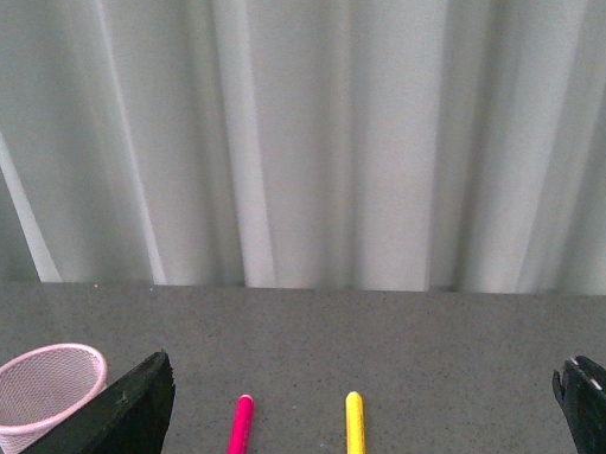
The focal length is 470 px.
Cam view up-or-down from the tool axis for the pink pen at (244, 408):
down
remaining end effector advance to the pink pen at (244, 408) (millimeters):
239
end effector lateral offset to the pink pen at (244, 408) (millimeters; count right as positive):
-80
